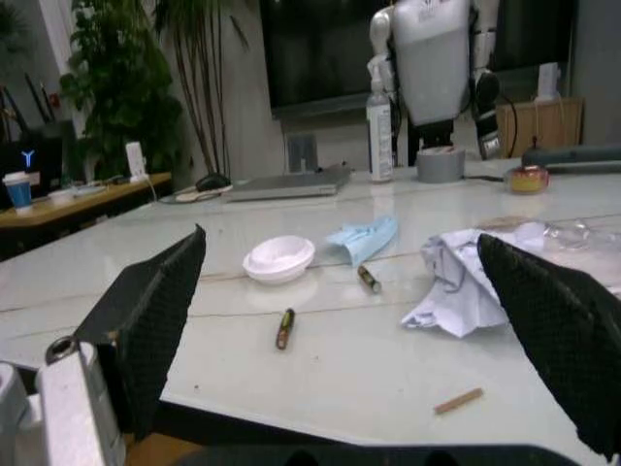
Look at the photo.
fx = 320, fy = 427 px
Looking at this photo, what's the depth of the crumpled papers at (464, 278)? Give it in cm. Depth: 27.1 centimetres.
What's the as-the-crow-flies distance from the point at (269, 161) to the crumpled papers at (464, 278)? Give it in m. It comes to 2.591 metres.
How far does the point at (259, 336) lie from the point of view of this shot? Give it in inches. Roughly 11.6 inches from the viewpoint.
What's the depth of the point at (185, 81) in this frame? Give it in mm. The point at (185, 81) sits about 2491 millimetres away.
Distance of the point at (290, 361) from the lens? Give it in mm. I'd say 260 millimetres.
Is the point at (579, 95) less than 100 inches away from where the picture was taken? Yep
